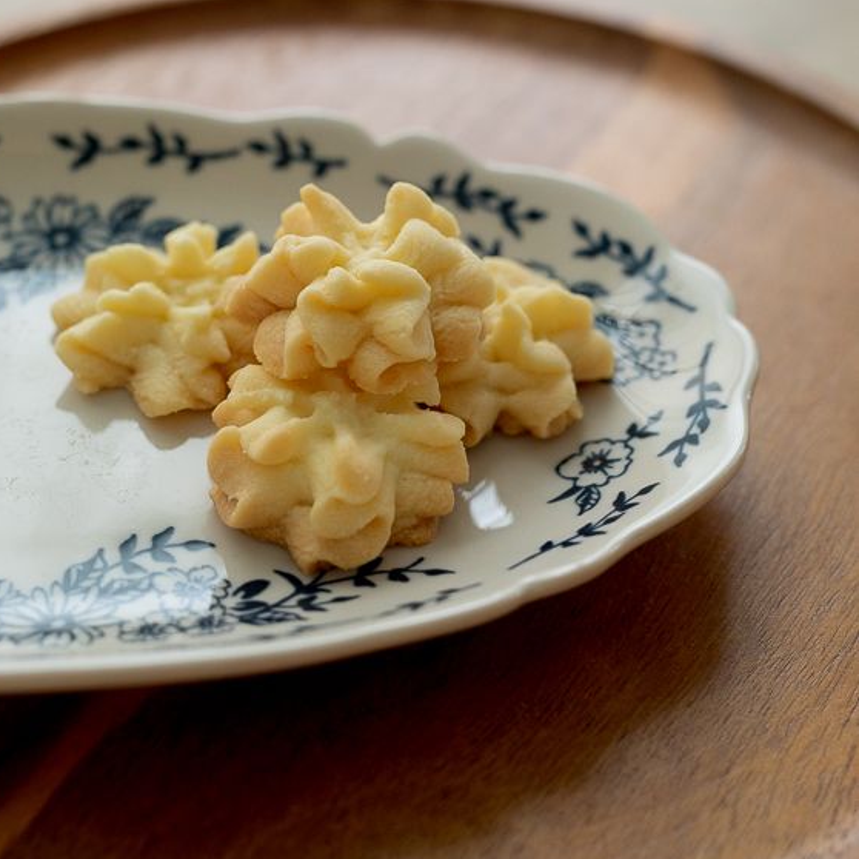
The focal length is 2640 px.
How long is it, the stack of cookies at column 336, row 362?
0.087 m

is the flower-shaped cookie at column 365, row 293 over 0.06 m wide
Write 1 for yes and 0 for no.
0

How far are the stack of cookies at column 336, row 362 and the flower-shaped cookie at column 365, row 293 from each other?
0.012 m

